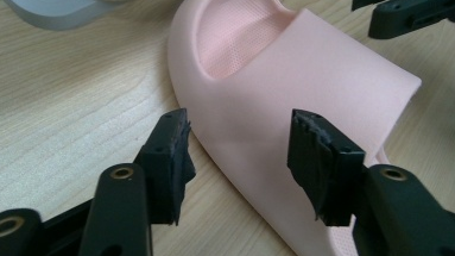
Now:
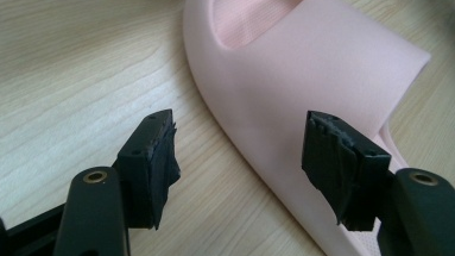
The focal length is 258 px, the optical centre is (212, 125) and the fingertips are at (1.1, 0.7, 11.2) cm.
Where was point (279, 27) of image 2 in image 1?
[267, 54]
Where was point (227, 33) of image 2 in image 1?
[213, 61]
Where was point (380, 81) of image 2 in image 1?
[369, 112]
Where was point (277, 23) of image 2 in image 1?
[265, 48]
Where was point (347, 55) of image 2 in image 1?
[335, 84]
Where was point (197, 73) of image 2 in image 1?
[183, 102]
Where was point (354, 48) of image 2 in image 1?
[342, 76]
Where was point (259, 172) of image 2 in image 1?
[249, 200]
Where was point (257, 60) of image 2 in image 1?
[243, 90]
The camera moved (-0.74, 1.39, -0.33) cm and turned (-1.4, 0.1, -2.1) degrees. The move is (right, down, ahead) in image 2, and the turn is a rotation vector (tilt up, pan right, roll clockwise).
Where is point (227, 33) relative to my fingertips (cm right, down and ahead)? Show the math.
Same point in image 1: (213, 61)
Lens distortion: small
Corrected for the turn = (213, 61) rotated by (1.4, -0.1, 2.1) degrees = (215, 54)
Parallax in y = 54 - 33 = 21 px
Pixels from centre = 54 - 125 = -71 px
Depth = (focal length * move down - pixels from centre * move ahead) / parallax = (258 * 1.39 - (-71) * (-0.33)) / 21 = (358.62 - 23.43) / 21 = 335.19 / 21 = 16.0 cm
Right of the camera = (x - centre x) * depth / focal length = (227 - 212) * 16.0 / 258 = 0.9 cm
Down from the camera = (y - centre y) * depth / focal length = (33 - 125) * 16.0 / 258 = -5.7 cm
Offset = (right, down, depth) - fingertips = (0.9, -5.7, 16.0) - (1.1, 0.7, 11.2) = (-0.2, -6.4, 4.8) cm
Between the fingers? no
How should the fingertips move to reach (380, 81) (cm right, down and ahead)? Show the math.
Same point in image 1: (369, 112)
Lens distortion: small
Corrected for the turn = (369, 112) rotated by (1.4, -0.1, 2.1) degrees = (369, 111)
Parallax in y = 111 - 81 = 30 px
Pixels from centre = 111 - 125 = -14 px
Depth = (focal length * move down - pixels from centre * move ahead) / parallax = (258 * 1.39 - (-14) * (-0.33)) / 30 = (358.62 - 4.62) / 30 = 354 / 30 = 11.8 cm
Right of the camera = (x - centre x) * depth / focal length = (380 - 212) * 11.8 / 258 = 7.7 cm
Down from the camera = (y - centre y) * depth / focal length = (81 - 125) * 11.8 / 258 = -2.0 cm
Offset = (right, down, depth) - fingertips = (7.7, -2.0, 11.8) - (1.1, 0.7, 11.2) = (6.6, -2.7, 0.6) cm
Between the fingers? no
